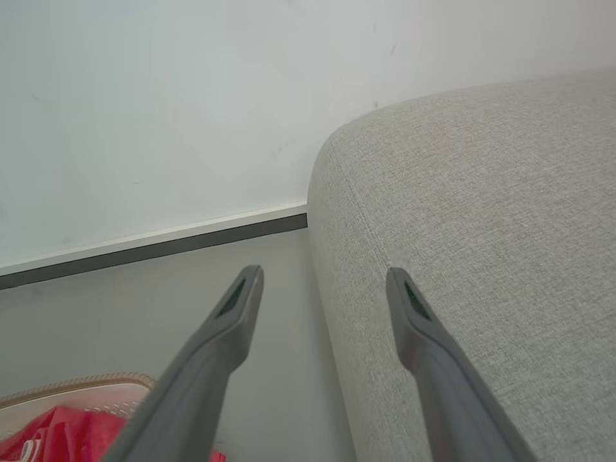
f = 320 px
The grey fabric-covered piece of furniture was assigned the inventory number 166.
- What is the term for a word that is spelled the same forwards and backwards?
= A palindrome
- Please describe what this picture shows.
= Two dark gripper fingers are seen in front of a large grey fabric-covered piece of furniture, a grey floor, a white wall with a dark strip along its base, and a light-coloured container holding red fabric.
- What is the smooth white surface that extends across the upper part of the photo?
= A wall
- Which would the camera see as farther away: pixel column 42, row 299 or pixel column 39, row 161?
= pixel column 42, row 299
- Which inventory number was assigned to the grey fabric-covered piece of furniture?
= 166
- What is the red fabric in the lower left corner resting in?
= The red fabric is in a light-coloured container with a rounded rim.
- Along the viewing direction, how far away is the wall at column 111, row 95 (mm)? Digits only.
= 533
